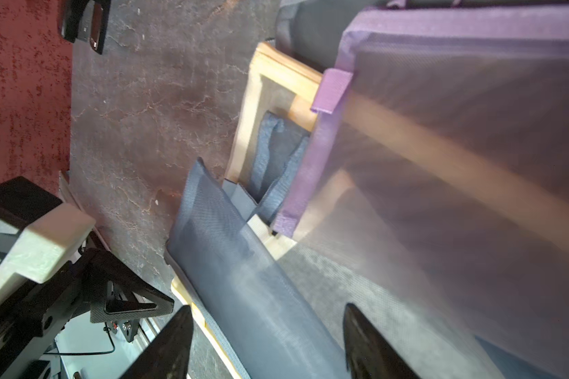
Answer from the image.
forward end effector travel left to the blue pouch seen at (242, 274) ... 60 millimeters.
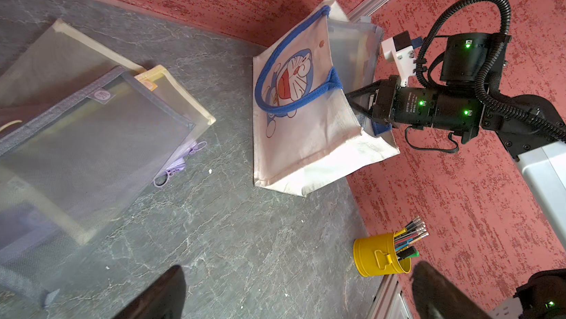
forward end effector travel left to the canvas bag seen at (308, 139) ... 289 millimeters.
